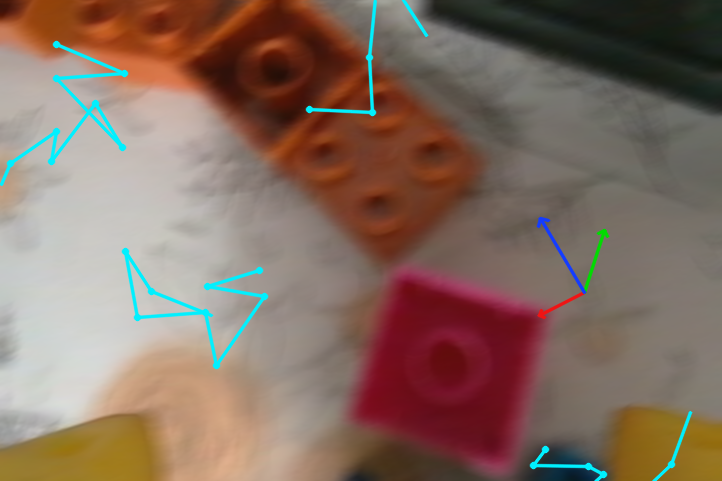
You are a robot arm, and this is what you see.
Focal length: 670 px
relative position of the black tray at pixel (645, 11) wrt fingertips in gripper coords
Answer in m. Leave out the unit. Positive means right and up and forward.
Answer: (0.052, 0.048, 0.062)
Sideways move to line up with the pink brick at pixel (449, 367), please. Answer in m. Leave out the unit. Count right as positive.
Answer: 0.013
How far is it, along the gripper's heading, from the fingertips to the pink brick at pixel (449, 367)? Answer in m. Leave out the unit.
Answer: 0.035
